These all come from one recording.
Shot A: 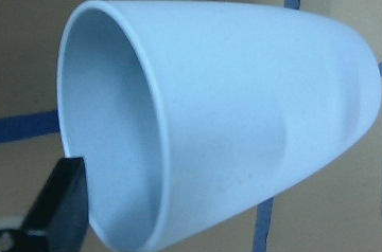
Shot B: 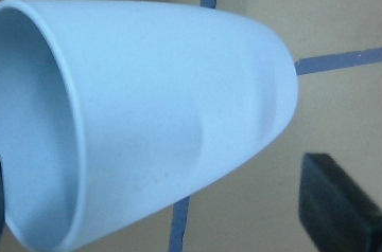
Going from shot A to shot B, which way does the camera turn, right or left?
Right
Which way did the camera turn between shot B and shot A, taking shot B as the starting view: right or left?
Left
